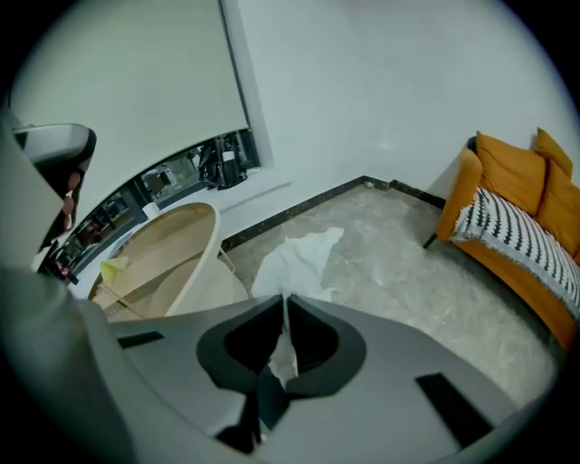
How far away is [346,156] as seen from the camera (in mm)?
1011

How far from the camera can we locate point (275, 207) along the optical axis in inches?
36.22

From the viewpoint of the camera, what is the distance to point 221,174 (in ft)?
2.159

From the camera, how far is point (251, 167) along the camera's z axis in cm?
95.9

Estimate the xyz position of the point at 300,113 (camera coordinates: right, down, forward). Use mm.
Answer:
(73, -685, 661)

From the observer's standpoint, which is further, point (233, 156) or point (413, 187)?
point (413, 187)

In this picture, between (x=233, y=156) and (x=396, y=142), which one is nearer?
(x=233, y=156)

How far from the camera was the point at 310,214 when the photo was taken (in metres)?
1.054

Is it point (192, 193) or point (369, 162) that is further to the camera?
point (369, 162)

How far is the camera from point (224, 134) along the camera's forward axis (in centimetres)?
62.5

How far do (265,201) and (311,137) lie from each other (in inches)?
20.32

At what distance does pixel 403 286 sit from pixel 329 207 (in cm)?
75.3

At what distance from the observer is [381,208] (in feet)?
3.103

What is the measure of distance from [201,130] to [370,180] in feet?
4.791

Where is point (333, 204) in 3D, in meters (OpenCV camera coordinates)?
(0.384, -0.219, 1.104)

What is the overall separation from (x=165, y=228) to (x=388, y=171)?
169.0cm

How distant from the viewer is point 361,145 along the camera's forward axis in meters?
1.026

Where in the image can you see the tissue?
(295, 264)
